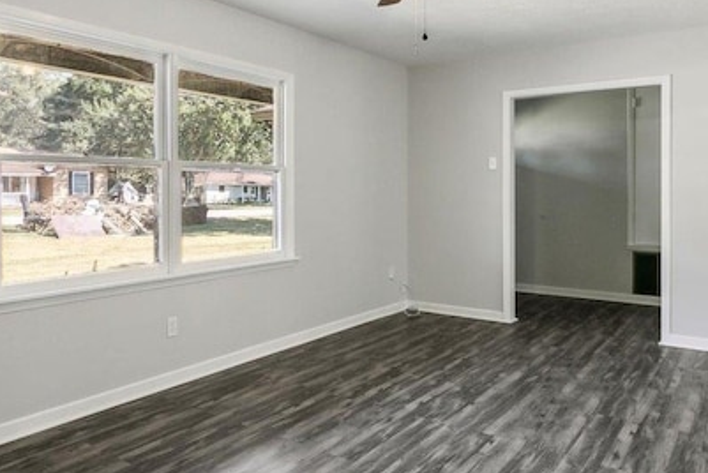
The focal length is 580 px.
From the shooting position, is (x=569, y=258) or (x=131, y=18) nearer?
(x=131, y=18)

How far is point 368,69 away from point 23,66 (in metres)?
3.14

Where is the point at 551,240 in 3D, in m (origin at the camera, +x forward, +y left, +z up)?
(6.85, -2.33, -0.04)

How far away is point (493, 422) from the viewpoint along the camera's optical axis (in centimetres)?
322

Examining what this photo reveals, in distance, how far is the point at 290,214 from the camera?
4632 millimetres

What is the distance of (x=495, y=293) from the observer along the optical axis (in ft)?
18.5

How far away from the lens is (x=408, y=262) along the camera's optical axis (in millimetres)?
6161

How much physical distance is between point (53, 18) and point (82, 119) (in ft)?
1.81

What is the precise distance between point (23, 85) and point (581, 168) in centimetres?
570

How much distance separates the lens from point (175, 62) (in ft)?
12.1

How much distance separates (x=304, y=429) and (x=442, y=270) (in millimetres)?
3132

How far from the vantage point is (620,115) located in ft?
21.0

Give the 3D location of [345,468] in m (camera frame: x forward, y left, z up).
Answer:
(2.72, 0.04, -1.05)

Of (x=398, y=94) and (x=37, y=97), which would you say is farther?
(x=398, y=94)

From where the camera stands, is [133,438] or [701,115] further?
[701,115]

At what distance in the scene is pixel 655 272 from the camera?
632cm

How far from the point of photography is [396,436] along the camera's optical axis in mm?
3053

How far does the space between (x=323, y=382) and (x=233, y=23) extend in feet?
8.44

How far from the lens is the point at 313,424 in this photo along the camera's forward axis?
126 inches

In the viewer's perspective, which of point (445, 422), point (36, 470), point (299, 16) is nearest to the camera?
point (36, 470)

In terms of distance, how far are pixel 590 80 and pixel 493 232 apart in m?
1.63

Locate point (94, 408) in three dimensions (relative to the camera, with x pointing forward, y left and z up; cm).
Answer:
(336, 147, -97)

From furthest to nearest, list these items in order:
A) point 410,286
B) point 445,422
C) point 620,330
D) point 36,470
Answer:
point 410,286 → point 620,330 → point 445,422 → point 36,470
